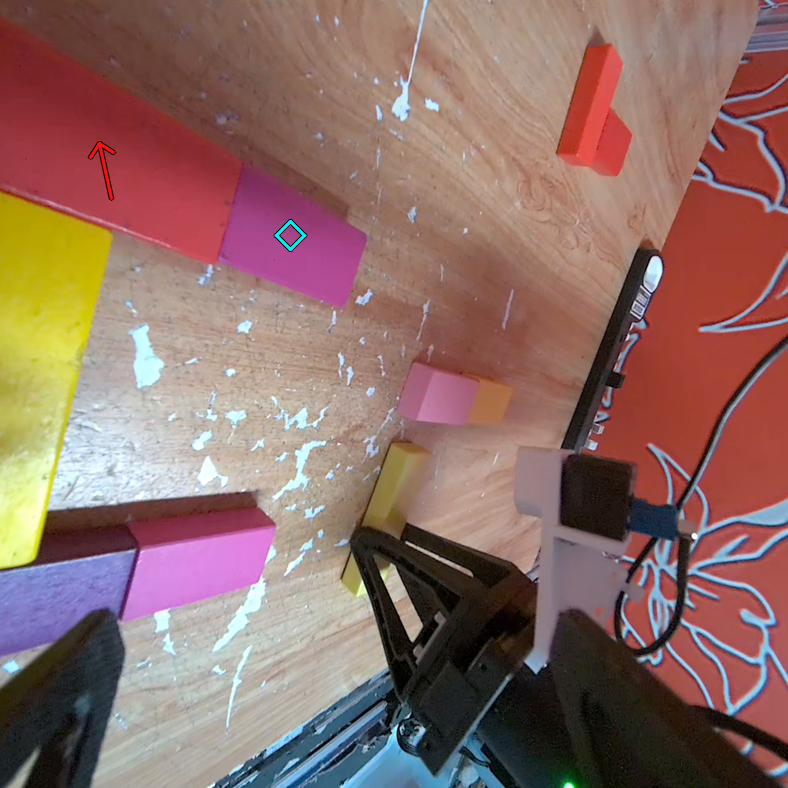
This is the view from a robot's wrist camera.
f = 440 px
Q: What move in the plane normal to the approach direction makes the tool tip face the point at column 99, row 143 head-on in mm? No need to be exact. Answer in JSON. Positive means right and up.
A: {"right_mm": -55, "up_mm": 88}
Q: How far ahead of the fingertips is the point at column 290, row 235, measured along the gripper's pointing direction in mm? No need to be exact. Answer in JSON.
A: {"estimate_mm": 89}
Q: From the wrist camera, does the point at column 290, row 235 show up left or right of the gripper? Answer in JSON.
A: {"estimate": "left"}
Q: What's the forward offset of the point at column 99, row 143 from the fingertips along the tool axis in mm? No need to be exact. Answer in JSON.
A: {"estimate_mm": 52}
